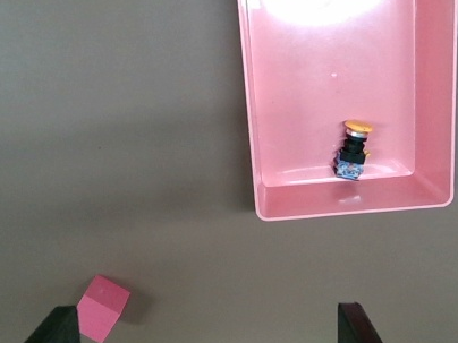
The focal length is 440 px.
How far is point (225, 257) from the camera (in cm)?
67.0
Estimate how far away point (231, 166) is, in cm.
63.5
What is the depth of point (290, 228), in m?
0.66
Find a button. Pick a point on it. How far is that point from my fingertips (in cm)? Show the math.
Where the fingertips would meet: pixel (209, 310), depth ≈ 16.4 cm
Button: pixel (354, 149), depth ≈ 59.7 cm
Forward = object depth - fingertip depth = 59.7 - 16.4 = 43.3 cm
Right of the fingertips ≈ 16.8 cm
Down from the fingertips ≈ -6.1 cm
Straight-line distance = √(forward² + right² + down²) = √(43.3² + 16.8² + (-6.1)²) = 46.8 cm
